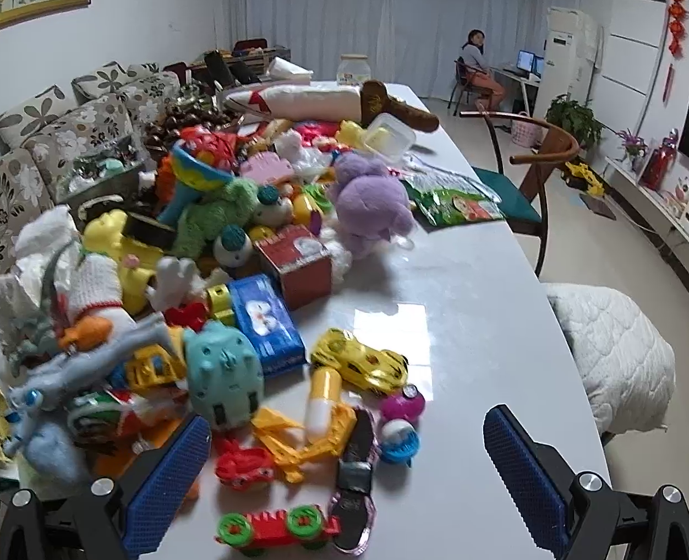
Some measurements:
**Where in the image do you see a wooden chair, and how far from the camera (in millimeters)?**
[525, 180], 1177 mm

**Of the point at [590, 426] and the person at [476, 69], which has the smaller depth?**
point at [590, 426]

**Give a pixel on a white cushion, and its distance along the optical axis in millimeters.**
[613, 355], 525 mm

